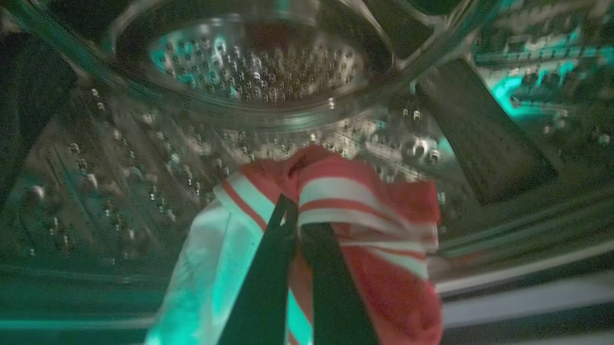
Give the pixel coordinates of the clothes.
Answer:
[397,268]

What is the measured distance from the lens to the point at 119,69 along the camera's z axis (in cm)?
29.4
